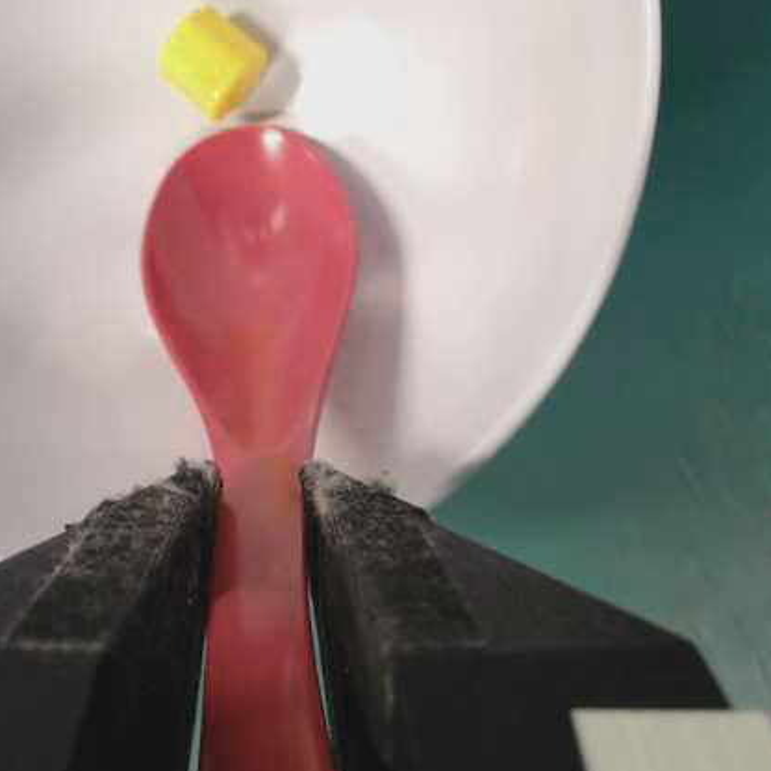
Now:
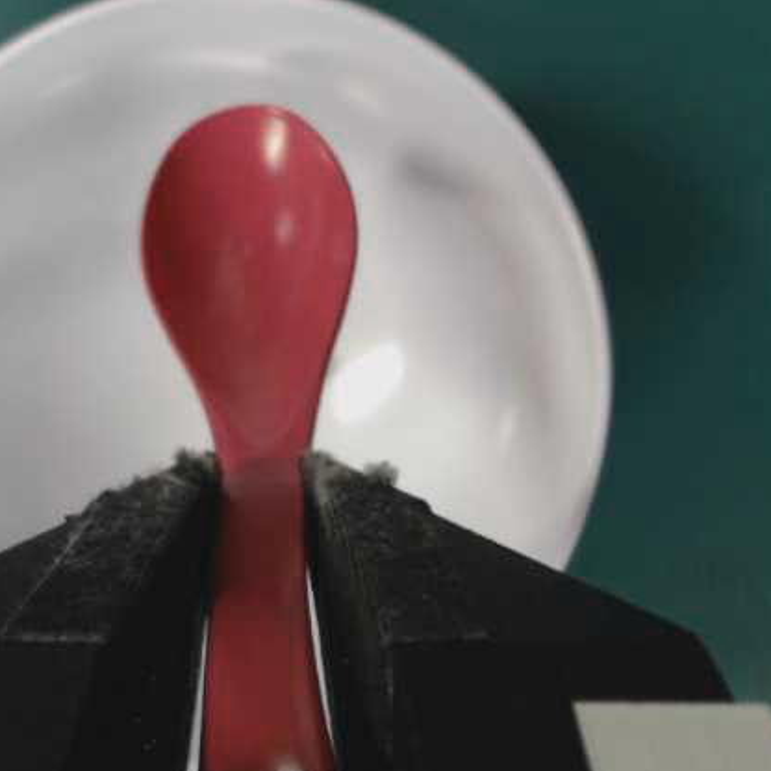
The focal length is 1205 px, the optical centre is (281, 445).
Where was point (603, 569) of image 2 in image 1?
[638, 277]
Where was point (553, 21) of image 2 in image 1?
out of view
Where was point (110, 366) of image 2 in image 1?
[40, 18]
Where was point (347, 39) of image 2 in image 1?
out of view
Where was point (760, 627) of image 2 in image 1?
out of view
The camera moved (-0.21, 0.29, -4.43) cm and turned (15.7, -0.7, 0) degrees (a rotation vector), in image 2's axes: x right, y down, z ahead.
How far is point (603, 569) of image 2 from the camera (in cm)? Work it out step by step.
Match in image 1: (638, 277)
Lens distortion: small
Without the rotation = (638, 277) rotated by (-15.7, 0.7, 0) degrees = (654, 609)
Parallax in x = 654 - 603 = 51 px
Pixels from centre = 654 - 281 = 373 px
Depth = (focal length * move right - pixels from centre * move ahead) / parallax = (1205 * (-0.21) - 373 * (-4.43)) / 51 = (-253.05 - (-1652.39)) / 51 = 1399.34 / 51 = 27.4 cm
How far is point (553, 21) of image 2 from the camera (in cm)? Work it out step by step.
Match in image 1: out of view, so can't triangulate
Estimated depth ~ 29.0 cm
